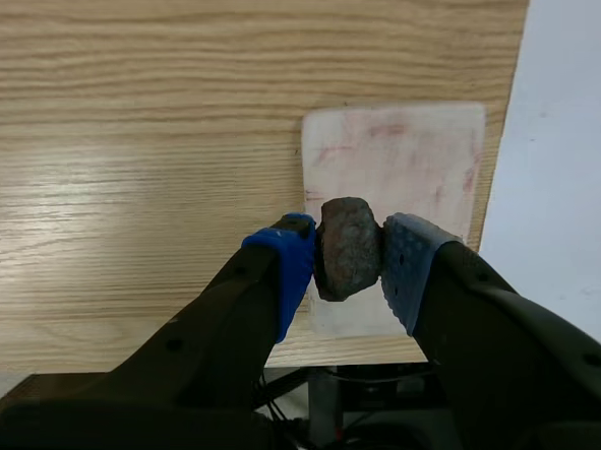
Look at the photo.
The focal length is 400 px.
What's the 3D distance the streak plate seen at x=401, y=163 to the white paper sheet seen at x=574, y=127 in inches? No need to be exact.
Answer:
Approx. 3 in.
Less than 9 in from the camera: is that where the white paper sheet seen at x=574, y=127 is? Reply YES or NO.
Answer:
YES.
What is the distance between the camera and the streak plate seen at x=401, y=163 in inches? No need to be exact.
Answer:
Approx. 5 in.
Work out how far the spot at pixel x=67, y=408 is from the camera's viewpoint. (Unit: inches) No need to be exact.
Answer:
Approx. 2 in.
